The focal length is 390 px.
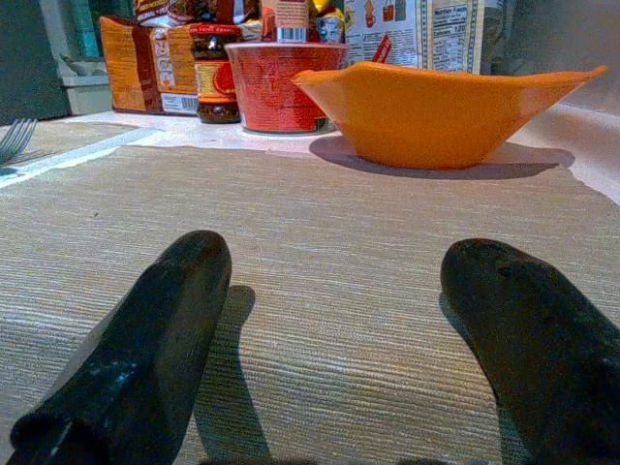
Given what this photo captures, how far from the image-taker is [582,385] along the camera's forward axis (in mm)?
58

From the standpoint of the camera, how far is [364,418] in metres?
0.09

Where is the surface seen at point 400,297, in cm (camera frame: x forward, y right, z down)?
(11.9, 2.7, 2.1)

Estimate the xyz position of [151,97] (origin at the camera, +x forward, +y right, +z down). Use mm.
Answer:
(534, -216, -178)

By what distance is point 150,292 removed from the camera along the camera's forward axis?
2.77 inches

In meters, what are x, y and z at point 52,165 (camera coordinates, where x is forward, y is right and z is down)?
(0.274, -0.180, -0.044)

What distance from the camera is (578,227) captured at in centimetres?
16.8

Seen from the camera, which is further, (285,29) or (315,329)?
(285,29)

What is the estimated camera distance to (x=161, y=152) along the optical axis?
0.31 metres

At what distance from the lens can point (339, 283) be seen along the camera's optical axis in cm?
12.7

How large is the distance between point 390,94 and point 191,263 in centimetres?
16.1

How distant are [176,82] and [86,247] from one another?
42.4 cm

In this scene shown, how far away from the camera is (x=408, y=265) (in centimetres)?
13.7

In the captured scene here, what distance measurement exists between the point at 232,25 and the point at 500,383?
1.562ft

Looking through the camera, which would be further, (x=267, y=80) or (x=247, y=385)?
(x=267, y=80)

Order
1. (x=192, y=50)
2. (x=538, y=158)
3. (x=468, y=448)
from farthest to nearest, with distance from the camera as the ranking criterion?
(x=192, y=50) > (x=538, y=158) > (x=468, y=448)

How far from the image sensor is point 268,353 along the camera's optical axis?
97mm

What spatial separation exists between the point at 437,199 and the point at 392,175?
48 mm

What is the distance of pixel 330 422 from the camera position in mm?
94

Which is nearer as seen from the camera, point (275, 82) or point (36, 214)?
point (36, 214)

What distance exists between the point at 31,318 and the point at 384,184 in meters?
0.18

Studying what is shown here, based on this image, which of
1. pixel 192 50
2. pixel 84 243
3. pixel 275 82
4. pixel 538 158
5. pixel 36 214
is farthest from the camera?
pixel 192 50

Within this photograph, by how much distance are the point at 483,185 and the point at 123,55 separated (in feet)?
1.64
